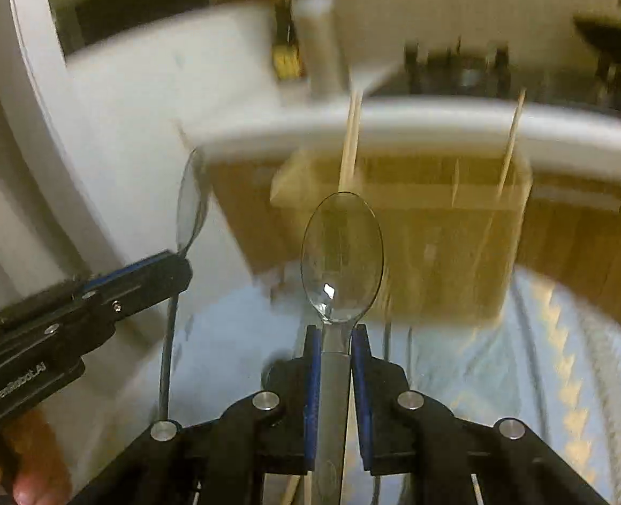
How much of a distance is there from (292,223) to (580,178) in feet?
1.25

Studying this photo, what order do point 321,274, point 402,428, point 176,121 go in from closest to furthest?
point 402,428 < point 321,274 < point 176,121

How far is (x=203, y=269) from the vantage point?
72.9 cm

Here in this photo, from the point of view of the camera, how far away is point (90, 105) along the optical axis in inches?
16.91

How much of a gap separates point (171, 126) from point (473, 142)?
55.3 centimetres

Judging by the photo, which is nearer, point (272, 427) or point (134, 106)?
point (272, 427)

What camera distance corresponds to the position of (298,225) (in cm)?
25.9

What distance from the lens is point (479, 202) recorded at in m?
0.18

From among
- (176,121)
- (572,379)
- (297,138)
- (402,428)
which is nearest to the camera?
(402,428)

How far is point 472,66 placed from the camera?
0.52 metres

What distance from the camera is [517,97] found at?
0.40m

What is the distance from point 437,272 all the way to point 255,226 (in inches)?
21.32

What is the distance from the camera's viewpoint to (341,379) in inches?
3.92

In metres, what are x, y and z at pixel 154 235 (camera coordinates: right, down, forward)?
(-0.308, -0.035, 0.601)

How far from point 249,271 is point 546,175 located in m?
0.72

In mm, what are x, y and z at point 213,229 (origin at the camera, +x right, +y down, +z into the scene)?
(-226, -54, 741)

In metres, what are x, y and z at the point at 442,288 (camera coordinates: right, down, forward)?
(0.105, 0.028, 0.247)

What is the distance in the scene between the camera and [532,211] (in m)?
0.40

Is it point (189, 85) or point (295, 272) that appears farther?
point (189, 85)

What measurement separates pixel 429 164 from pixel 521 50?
79.0cm

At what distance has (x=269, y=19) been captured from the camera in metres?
0.77

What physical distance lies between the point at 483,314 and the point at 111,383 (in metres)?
1.08

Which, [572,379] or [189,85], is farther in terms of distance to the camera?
[189,85]
